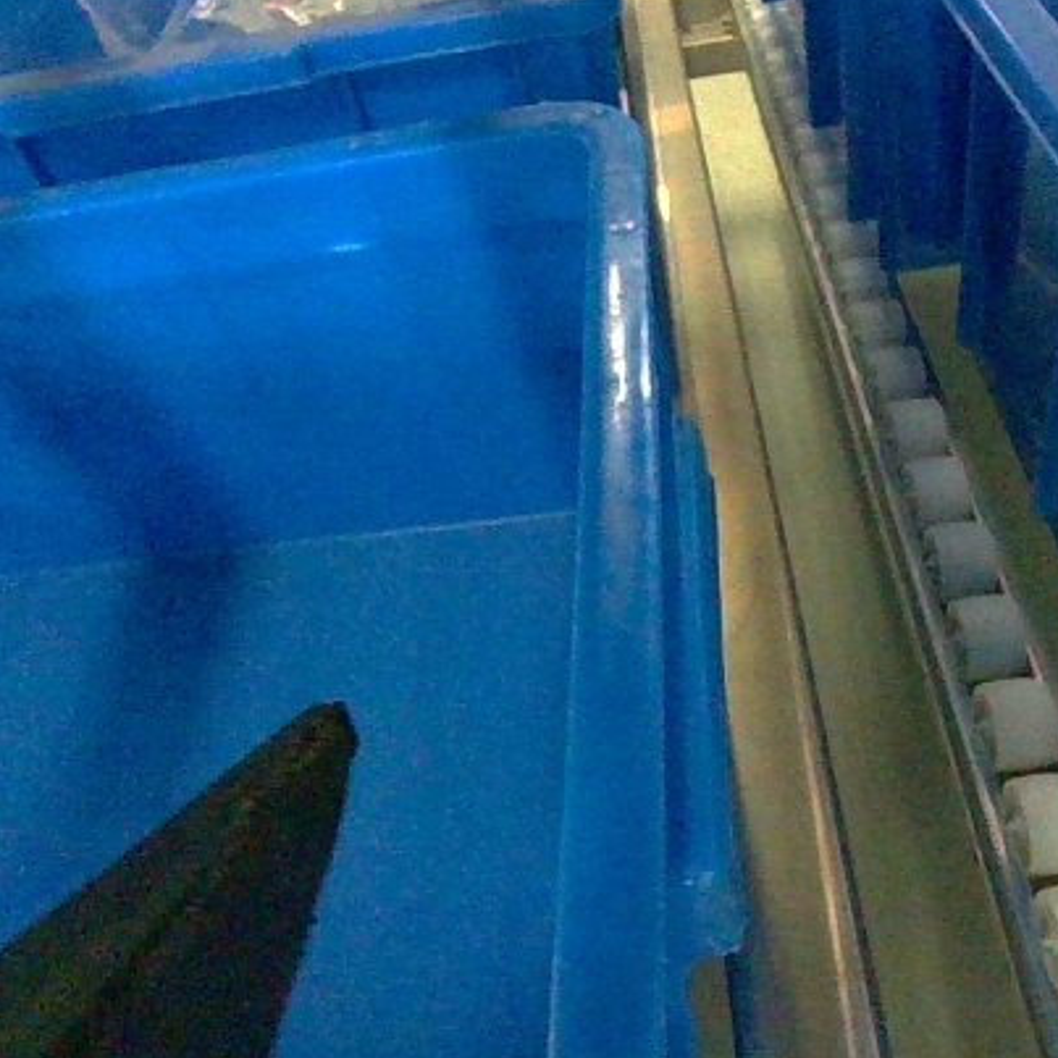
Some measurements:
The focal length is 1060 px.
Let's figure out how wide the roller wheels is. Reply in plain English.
Around 0.025 metres, I'd say.
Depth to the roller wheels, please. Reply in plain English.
About 0.369 metres from the camera.
